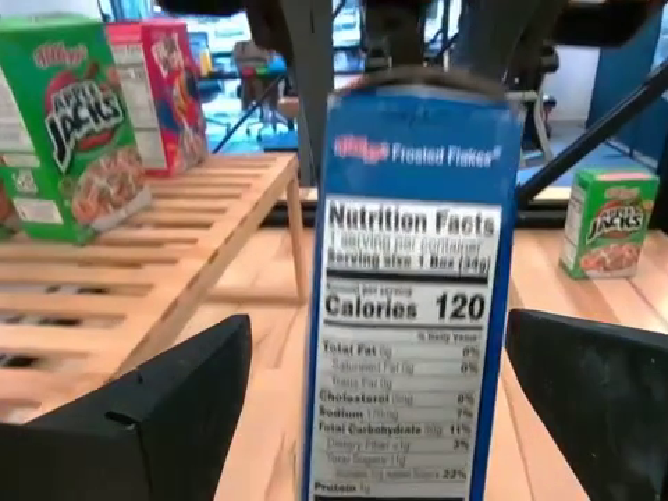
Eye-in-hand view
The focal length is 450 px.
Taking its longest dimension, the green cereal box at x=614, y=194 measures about 12.4 centimeters.
